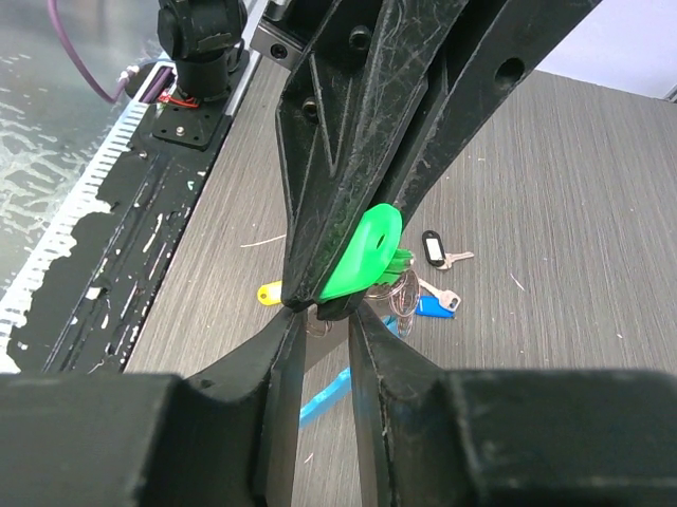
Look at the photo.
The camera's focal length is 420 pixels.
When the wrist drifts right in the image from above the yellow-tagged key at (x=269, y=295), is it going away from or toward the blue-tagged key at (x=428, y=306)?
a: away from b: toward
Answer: b
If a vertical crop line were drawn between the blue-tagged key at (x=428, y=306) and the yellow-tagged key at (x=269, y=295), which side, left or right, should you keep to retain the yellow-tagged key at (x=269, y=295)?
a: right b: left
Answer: b
